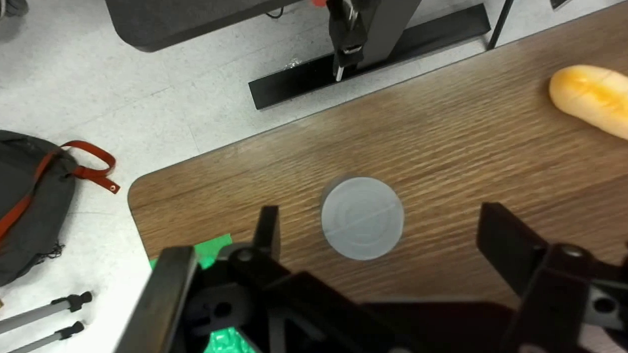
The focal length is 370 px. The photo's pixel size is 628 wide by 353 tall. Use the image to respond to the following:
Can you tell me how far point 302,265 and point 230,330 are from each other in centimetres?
6.2

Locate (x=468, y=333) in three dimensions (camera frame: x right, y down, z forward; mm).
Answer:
(36, 37, 85)

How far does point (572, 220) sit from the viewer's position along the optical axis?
24.5 cm

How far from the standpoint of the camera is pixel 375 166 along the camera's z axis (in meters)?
0.249

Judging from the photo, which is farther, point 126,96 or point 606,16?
point 126,96

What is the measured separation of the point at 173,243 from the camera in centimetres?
25.8

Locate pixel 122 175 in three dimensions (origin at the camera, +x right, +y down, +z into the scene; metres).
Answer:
(-0.500, -0.003, 0.961)

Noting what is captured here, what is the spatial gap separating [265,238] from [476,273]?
182mm

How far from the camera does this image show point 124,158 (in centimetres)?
95.9

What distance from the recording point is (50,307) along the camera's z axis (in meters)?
0.914

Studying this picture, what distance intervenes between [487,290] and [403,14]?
501 millimetres

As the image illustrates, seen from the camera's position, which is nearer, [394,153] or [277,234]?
[277,234]

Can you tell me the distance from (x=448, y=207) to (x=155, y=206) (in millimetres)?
202

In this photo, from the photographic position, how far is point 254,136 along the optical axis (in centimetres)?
25.2

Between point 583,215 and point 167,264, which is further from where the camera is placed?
point 583,215

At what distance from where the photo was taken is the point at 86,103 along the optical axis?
0.959 m

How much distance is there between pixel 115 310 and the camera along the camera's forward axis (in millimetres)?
997
